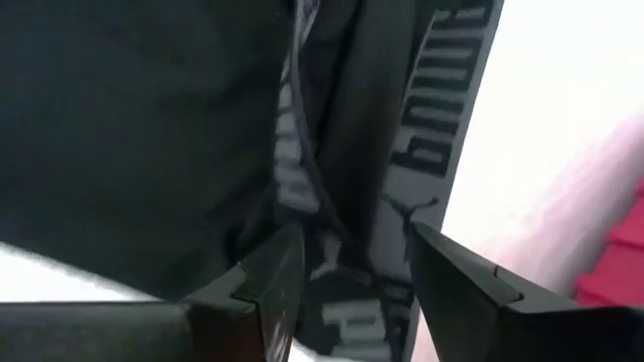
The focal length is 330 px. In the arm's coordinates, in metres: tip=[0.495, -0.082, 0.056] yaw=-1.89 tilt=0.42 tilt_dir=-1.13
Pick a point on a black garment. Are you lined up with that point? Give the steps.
Black garment: pixel (139, 79)
Going straight down, the gripper lands at: (318, 216)
Error right in the picture ≈ -0.071 m
Error up in the picture ≈ 0.056 m
Picture right, in the arm's axes = (cos(yaw), sin(yaw)) = (cos(-1.89), sin(-1.89)) = (-0.314, -0.949)
Picture up, in the arm's axes = (-sin(yaw), cos(yaw)) = (0.949, -0.314)
Move = error right × picture right + error up × picture up = -0.071 × (-0.314, -0.949) + 0.056 × (0.949, -0.314) = (0.075, 0.050) m
Target = tip + move = (0.495, -0.082) + (0.075, 0.050) = (0.570, -0.032) m
Distance to move = √(0.075² + 0.050²) = 0.090 m
Lined up (within 0.02 m)? 0.090 ≥ 0.02, so no
